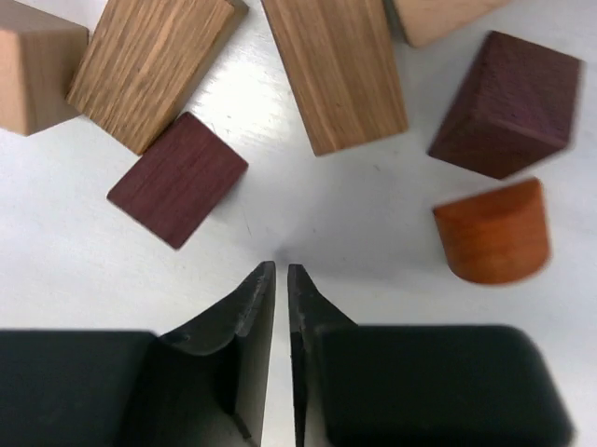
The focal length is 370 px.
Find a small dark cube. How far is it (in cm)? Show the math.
Location: (177, 179)
Edges: (141, 223), (217, 137)
Span in the image = sqrt((217 - 141)**2 + (223 - 137)**2) = 115 px
Physical span ~ 4.1 cm
Depth = focal length * physical span / span in the image = 370 * 4.1 / 115 = 13.2 cm
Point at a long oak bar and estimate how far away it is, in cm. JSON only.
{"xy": [336, 70], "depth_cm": 9.5}
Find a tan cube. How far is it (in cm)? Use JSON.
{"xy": [28, 65], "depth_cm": 10.1}
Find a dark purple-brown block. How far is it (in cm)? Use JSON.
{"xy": [509, 102], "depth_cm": 9.7}
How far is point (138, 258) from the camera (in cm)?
17.0
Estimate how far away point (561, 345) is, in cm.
16.3
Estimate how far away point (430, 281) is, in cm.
15.4
